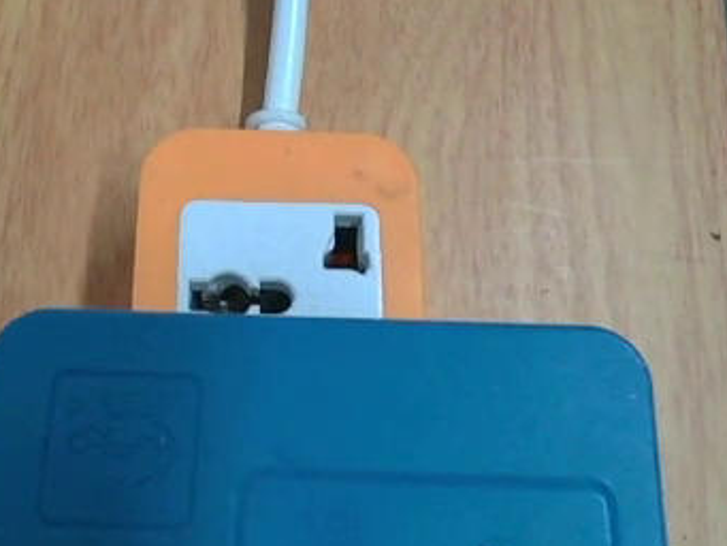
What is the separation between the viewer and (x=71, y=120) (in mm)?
174

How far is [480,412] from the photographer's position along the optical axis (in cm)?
7.6

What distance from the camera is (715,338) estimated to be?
17.9 cm

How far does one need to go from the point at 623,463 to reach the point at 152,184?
0.091 metres

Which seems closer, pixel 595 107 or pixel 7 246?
pixel 7 246

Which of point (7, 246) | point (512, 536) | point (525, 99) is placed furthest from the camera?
point (525, 99)

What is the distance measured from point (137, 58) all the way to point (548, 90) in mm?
93

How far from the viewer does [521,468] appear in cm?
7.4

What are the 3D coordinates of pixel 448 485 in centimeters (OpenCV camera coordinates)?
(0.7, 1.8, 7.3)

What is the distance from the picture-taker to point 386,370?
7.6 cm

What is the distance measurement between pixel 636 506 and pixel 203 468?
38mm

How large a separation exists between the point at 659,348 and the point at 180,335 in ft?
0.420

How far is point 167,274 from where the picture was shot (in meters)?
0.134

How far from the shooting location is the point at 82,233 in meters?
0.167

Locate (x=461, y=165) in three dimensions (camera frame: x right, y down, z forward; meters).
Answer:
(0.021, -0.023, 0.183)

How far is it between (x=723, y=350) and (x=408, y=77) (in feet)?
0.292

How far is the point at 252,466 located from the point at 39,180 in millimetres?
118

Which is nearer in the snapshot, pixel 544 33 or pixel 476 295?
pixel 476 295

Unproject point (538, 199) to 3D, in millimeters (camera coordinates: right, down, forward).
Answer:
(38, -16, 183)

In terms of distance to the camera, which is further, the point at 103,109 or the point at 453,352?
the point at 103,109

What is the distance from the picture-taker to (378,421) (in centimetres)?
7.4

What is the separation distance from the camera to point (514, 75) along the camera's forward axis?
193 millimetres

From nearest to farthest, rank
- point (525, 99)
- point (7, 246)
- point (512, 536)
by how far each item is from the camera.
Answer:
1. point (512, 536)
2. point (7, 246)
3. point (525, 99)
